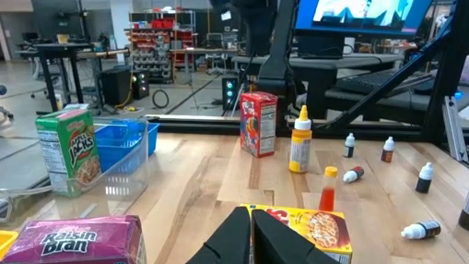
how far do the fingers have to go forward to get to the pink Raisin Bran mini box at [79, 251]
Measure in cm.
Answer:
Around 5 centimetres.
How far is the green box at [65, 128] laterally from where the fingertips are? Measure in cm.
Answer:
Left by 25 centimetres.
In this wrist-cam shot, is the pink Raisin Bran mini box at [79, 251] on the left or the right side of the fingers?
Answer:
Left.
What depth would a depth sensor at the camera report for the green box at [65, 128]? Measure in cm.
Answer:
Around 44 centimetres.
